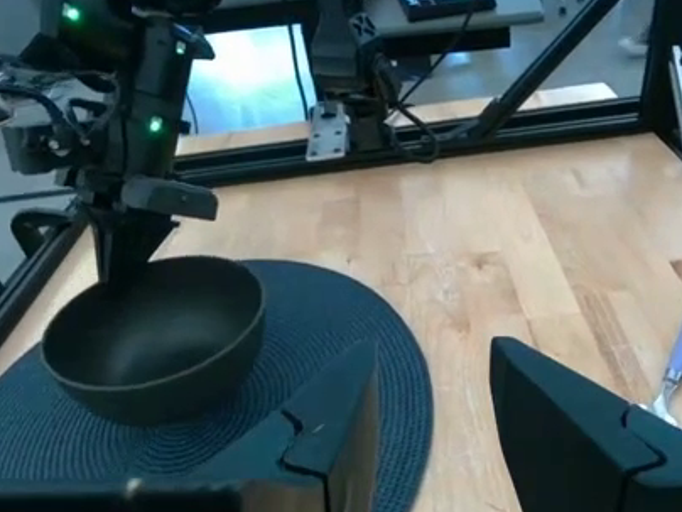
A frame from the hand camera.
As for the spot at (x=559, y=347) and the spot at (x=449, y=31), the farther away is the spot at (x=449, y=31).
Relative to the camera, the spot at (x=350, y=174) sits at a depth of sixty-eight centimetres.
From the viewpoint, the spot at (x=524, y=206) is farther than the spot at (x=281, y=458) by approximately fifty centimetres.
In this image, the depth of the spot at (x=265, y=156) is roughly seventy-three centimetres.
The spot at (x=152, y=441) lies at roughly forty centimetres from the camera.
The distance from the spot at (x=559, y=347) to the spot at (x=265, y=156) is forty-six centimetres.
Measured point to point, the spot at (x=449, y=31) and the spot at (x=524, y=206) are fifty centimetres apart.
